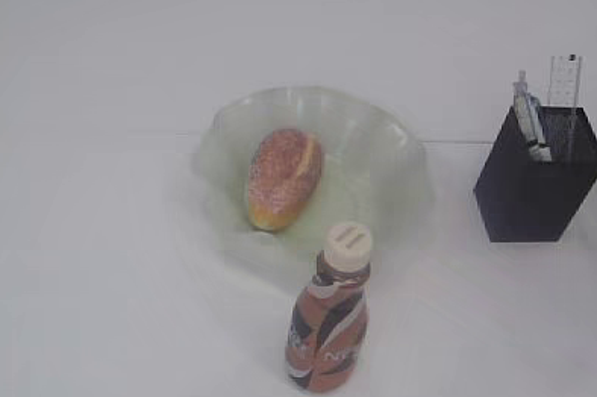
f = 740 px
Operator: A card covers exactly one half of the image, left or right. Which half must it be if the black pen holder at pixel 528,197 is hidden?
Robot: Right
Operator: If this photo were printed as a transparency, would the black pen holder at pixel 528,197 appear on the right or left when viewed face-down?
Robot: Left
